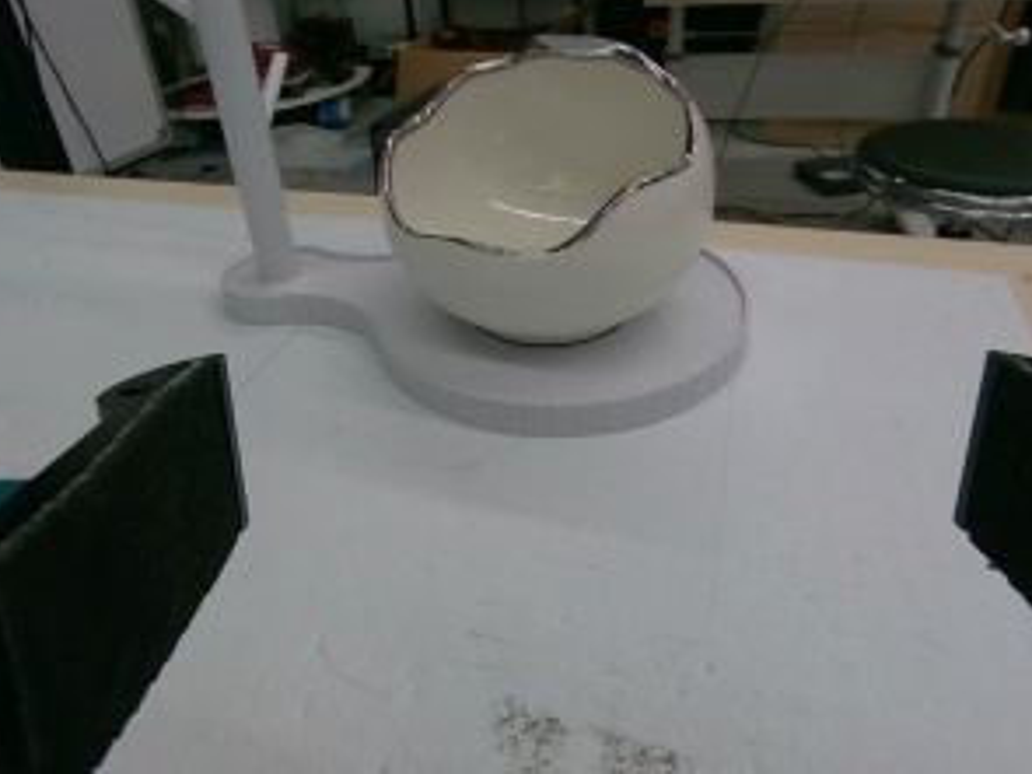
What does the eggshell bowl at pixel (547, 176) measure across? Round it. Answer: 0.12 m, roughly.
